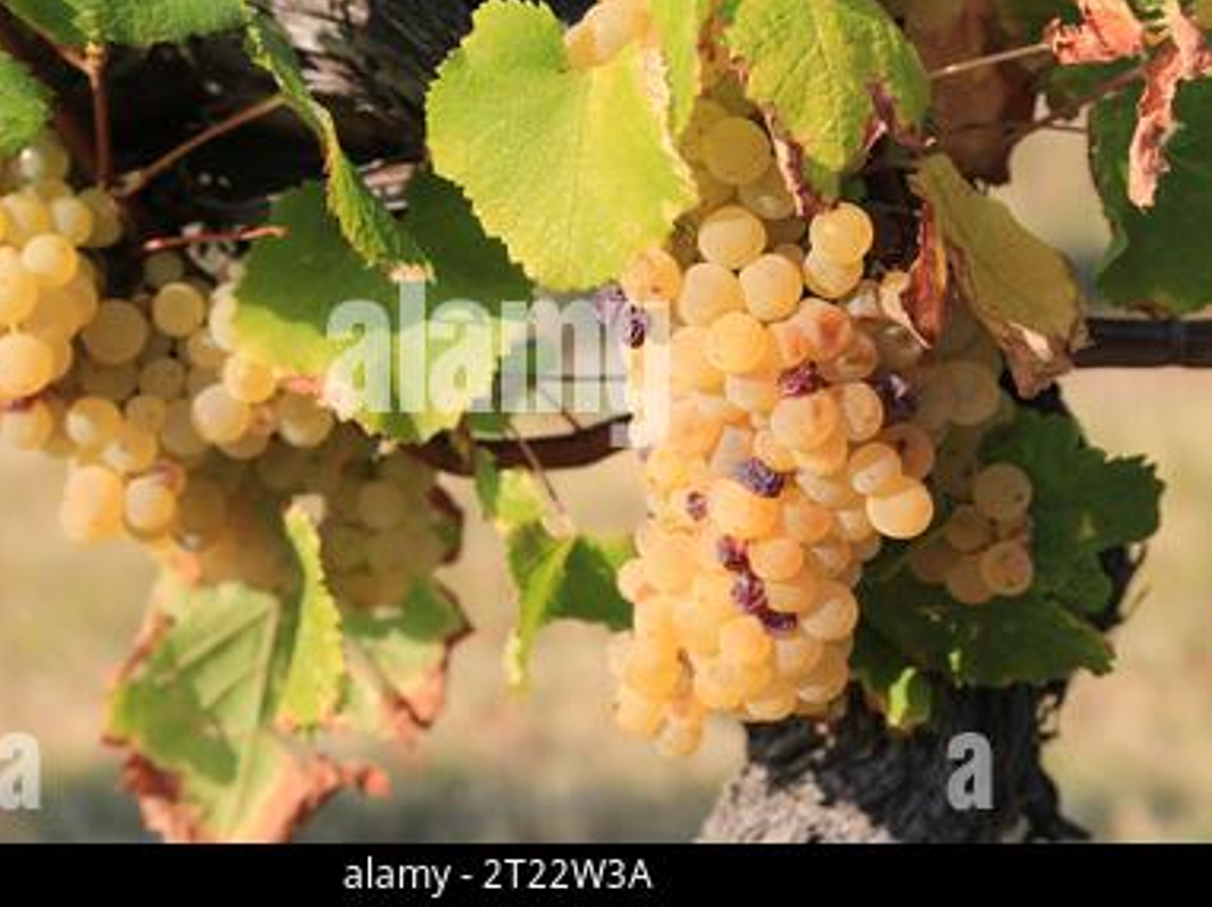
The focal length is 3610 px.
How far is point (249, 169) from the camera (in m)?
1.095
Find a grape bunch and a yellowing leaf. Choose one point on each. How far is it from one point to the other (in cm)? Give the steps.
Grape bunch: pixel (141, 388), depth ≈ 102.6 cm
Yellowing leaf: pixel (556, 147), depth ≈ 84.8 cm
Difference across the image ≈ 12.8 cm
Depth difference = 102.6 - 84.8 = 17.8 cm
Straight-line distance = sqrt(difference across the image^2 + depth difference^2) = sqrt(12.8^2 + 17.8^2) = 21.9 cm
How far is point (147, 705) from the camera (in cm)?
110.5
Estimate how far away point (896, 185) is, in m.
0.893
